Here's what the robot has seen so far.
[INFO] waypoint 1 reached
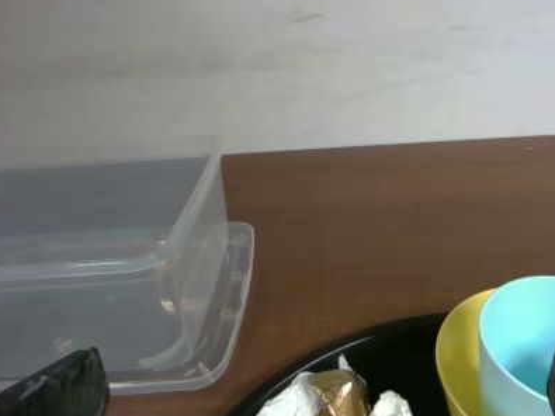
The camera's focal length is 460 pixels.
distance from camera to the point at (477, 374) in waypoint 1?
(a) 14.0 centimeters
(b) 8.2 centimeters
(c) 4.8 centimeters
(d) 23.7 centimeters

(d)

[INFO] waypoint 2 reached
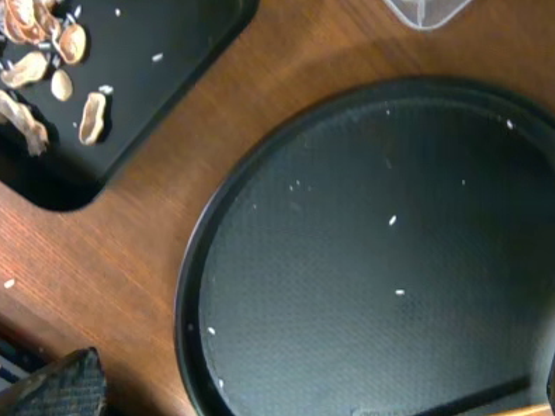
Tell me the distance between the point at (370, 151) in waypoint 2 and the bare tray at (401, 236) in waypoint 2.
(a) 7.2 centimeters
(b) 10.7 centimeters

(a)

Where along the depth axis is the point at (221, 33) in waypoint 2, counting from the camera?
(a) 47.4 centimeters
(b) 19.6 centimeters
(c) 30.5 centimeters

(c)

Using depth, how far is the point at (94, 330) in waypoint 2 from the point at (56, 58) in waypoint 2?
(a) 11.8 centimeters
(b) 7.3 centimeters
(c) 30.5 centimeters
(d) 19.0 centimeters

(d)

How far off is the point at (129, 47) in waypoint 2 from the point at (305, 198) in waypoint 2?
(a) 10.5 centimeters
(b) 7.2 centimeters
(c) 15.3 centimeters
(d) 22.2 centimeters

(c)

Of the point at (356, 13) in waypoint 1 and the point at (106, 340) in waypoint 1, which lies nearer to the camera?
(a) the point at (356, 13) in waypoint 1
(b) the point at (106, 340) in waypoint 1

(b)

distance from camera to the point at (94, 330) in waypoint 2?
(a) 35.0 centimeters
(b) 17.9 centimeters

(a)

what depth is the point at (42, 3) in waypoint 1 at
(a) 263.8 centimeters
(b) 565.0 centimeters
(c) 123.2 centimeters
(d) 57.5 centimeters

(d)

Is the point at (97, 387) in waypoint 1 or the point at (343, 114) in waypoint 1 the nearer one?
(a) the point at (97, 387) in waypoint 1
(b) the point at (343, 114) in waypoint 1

(a)

